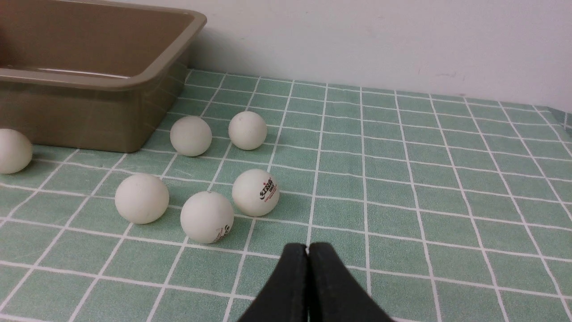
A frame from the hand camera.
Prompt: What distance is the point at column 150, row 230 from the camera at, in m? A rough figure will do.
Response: 0.33 m

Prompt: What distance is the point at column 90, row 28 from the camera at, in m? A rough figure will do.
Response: 0.51 m

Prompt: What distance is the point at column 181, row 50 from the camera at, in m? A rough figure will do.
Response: 0.41 m

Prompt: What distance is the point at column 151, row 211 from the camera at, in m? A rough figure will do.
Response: 0.32 m

